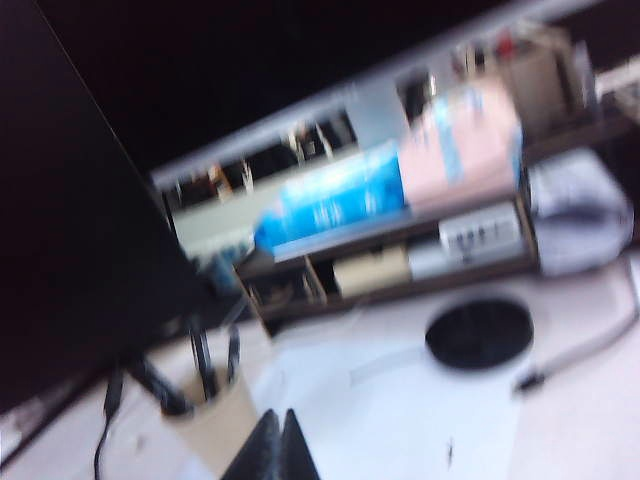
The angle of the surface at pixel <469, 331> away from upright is 78°.
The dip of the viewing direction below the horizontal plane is 18°.
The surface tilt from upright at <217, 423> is 5°.
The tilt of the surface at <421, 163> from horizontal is 39°.
